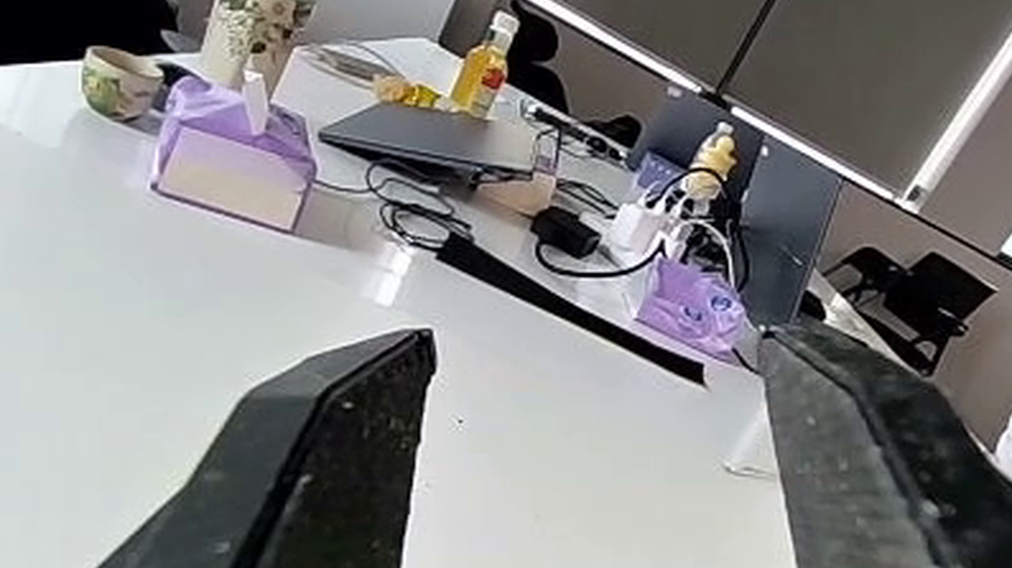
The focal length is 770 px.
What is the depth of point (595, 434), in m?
0.547
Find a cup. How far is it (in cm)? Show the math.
Location: (123, 82)
Endpoints: (107, 116), (128, 53)
Apparent span = √((128 - 107)² + (116 - 53)²) = 66 px
Real span ≈ 5.3 cm
Depth = focal length × real span / apparent span = 770 × 5.3 / 66 = 61.8 cm
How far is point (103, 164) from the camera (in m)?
0.544
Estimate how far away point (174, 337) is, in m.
0.407
